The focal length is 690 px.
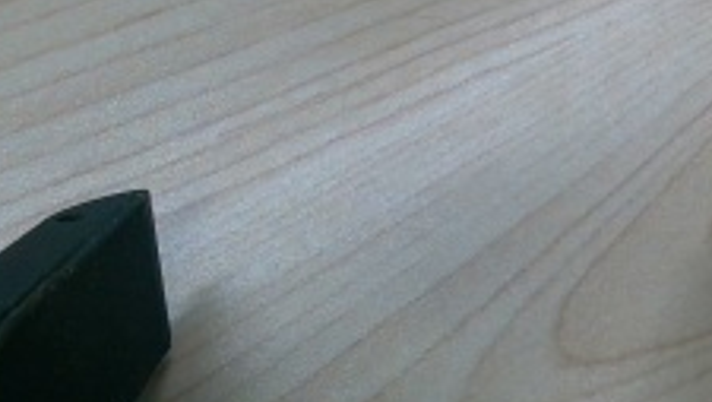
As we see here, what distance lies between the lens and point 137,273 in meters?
0.089

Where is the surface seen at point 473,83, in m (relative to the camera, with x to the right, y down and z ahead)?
(0.022, -0.022, 0.128)

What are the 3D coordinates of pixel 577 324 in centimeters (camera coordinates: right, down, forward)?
(3.6, 2.0, 10.6)

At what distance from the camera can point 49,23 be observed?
14.0cm

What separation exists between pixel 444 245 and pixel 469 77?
0.034m

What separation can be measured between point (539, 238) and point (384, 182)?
28 mm

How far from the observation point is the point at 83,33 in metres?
0.138

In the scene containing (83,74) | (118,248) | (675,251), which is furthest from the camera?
(83,74)

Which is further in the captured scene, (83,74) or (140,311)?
(83,74)

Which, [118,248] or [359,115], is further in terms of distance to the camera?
[359,115]

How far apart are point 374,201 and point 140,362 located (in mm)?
47

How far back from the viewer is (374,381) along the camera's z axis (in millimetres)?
105

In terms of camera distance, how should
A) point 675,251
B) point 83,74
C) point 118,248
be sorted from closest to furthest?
point 118,248 < point 675,251 < point 83,74

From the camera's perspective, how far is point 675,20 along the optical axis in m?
0.132

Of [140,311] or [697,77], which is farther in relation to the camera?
[697,77]

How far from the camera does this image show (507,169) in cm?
11.9

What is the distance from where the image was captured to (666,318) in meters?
0.106

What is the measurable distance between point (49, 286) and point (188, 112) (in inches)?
2.41

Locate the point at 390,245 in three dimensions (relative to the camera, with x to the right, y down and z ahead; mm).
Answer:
(6, 7, 115)

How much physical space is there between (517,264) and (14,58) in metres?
0.101

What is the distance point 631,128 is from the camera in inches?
4.78

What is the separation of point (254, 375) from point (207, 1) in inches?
2.97

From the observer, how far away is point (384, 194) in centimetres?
11.9
